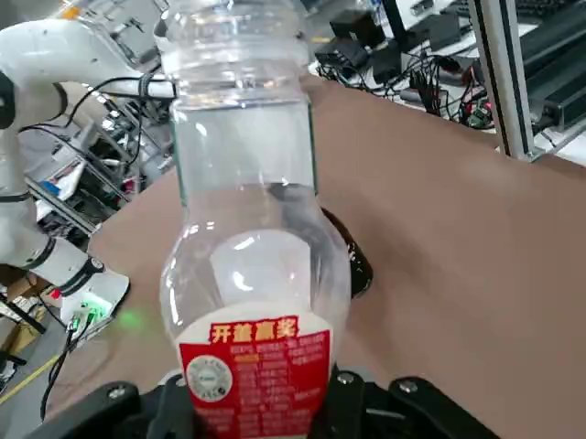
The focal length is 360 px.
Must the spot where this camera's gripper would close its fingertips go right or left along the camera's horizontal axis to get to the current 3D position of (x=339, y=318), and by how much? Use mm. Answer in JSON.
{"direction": "right", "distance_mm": 22}

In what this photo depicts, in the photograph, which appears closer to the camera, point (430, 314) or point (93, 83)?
point (430, 314)

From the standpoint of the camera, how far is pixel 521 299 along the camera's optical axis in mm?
473

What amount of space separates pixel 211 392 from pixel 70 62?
720 millimetres

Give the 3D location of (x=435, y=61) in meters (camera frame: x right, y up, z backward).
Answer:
(0.374, 0.423, -0.932)

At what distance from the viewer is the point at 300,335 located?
0.094 metres

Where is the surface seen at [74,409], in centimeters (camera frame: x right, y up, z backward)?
(-6.0, -5.1, -9.6)

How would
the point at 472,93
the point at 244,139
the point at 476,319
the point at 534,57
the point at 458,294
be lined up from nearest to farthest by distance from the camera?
the point at 244,139 → the point at 476,319 → the point at 458,294 → the point at 534,57 → the point at 472,93

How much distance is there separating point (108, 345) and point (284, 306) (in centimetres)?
98.1

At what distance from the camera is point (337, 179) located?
87.5 centimetres

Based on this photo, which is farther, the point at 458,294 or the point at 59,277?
the point at 59,277

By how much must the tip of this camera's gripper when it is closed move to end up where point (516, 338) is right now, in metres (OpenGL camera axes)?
(0.290, -0.095, -0.289)

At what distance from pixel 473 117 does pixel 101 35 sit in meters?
0.759

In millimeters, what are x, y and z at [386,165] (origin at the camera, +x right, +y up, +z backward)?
(212, 126, -811)

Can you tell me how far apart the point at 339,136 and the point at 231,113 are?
3.098 ft

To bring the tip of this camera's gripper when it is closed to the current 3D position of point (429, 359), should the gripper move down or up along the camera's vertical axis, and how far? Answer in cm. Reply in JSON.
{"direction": "down", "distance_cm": 13.5}

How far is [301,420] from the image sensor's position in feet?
0.315

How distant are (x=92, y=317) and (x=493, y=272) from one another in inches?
38.20

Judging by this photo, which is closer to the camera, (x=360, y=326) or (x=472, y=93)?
(x=360, y=326)

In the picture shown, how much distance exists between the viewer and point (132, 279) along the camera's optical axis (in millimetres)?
1074

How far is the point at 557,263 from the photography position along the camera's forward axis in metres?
0.480

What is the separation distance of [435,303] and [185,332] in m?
0.509

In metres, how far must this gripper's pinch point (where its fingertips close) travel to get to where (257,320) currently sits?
0.069

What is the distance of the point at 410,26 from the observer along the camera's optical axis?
4.146 feet

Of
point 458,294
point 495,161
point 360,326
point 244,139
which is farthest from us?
point 495,161

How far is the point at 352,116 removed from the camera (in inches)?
41.35

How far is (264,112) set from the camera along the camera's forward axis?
99 millimetres
